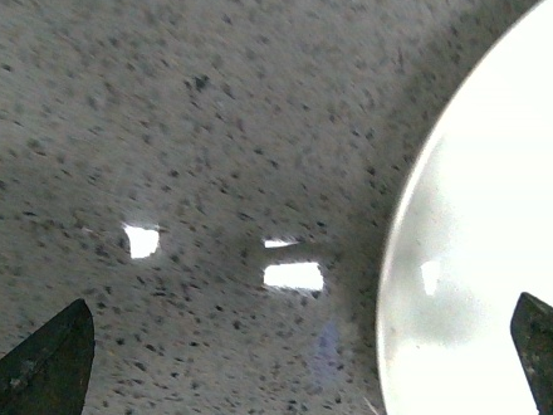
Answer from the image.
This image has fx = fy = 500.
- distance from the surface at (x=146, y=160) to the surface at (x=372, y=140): 59mm
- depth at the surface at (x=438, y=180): 132mm
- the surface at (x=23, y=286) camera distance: 121mm
